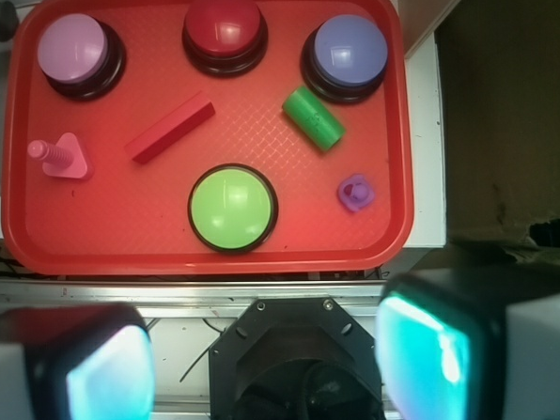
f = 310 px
Camera-to-point column 69, row 160 range? Looks like 27.7 centimetres.
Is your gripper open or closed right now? My gripper is open, with its two fingers set wide apart.
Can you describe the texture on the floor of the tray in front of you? It has a fine, raised crosshatched texture.
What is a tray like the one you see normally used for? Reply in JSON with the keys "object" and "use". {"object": "tray", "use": "holding and carrying items"}
distance from camera to the pink peg at column 60, row 156? Close to 26.6 centimetres.
Distance from camera to the red button at column 225, row 30: does it exceed 15 centimetres? Write 1 for yes and 0 for no. 1
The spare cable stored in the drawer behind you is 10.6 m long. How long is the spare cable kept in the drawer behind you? The spare cable is 10.6 m long.
